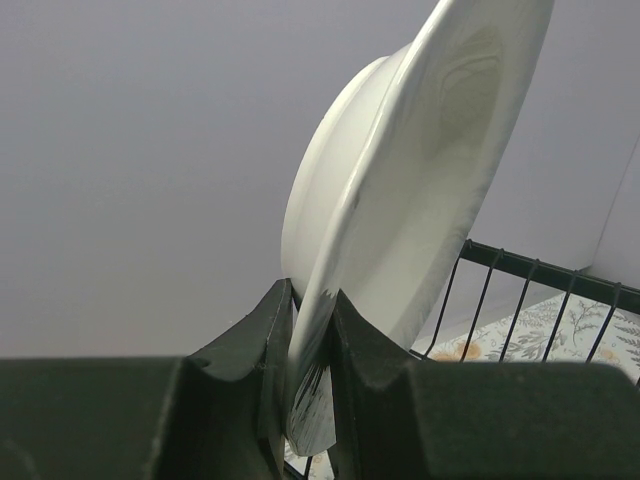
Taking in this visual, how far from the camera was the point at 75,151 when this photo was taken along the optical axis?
277mm

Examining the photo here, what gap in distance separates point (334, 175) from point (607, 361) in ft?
1.700

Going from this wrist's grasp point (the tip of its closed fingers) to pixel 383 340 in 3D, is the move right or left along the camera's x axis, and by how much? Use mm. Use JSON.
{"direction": "right", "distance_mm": 18}

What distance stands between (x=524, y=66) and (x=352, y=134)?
114 mm

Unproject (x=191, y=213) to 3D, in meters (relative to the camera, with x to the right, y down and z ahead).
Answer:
(-0.102, -0.026, 0.332)

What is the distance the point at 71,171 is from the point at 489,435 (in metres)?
0.323

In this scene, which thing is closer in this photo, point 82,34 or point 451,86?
point 451,86

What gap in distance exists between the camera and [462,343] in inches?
20.30

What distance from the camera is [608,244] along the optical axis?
56.1 cm

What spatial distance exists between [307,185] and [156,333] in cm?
31.2

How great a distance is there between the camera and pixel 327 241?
98 mm

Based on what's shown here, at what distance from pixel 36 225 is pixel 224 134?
0.518 ft

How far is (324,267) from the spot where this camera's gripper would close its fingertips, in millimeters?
51

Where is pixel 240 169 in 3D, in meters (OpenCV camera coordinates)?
(-0.060, -0.062, 0.327)

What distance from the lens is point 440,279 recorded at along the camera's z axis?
0.803 feet

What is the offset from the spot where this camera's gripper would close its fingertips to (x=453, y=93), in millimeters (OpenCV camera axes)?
(66, -87, 30)

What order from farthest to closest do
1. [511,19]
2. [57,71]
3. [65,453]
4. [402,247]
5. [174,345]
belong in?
[174,345], [57,71], [402,247], [511,19], [65,453]

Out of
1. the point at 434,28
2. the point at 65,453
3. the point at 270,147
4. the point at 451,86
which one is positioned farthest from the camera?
the point at 270,147

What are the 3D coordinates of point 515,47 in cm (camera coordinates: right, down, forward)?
(8.6, -8.3, 16.4)

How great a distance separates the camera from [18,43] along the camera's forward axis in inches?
9.33

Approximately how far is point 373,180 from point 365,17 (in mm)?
255

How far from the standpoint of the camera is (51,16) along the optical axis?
0.236 meters

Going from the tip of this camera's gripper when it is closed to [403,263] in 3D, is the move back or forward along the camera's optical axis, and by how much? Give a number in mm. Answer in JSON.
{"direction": "forward", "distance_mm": 78}

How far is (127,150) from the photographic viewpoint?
0.289m

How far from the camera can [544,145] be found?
0.432 m

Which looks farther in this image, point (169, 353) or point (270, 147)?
point (169, 353)

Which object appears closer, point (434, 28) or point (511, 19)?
point (434, 28)
